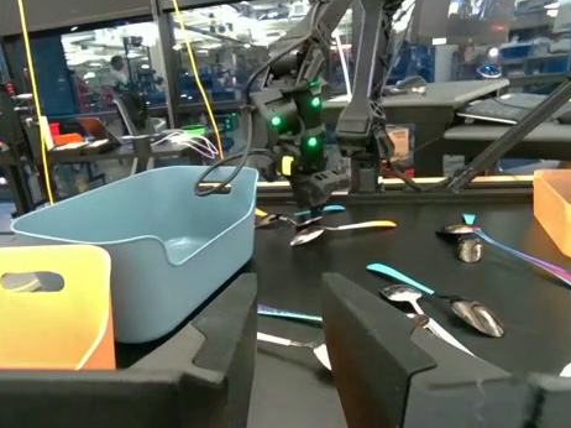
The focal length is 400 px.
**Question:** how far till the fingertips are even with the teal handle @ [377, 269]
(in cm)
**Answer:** 34.4 cm

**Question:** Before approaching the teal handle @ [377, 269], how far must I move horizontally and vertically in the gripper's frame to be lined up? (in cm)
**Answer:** right: 14.4 cm / down: 16.9 cm

